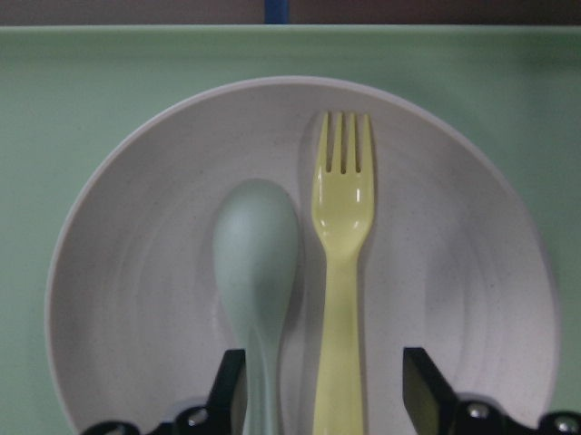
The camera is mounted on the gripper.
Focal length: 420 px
Estimate depth: the spot at pixel (502,351). Give it in mm.

174 millimetres.

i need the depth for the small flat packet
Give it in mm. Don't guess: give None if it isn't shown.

None

What's the depth of the fork in this frame (mm)? Don't guess: give None if it isn't shown.

176 millimetres.

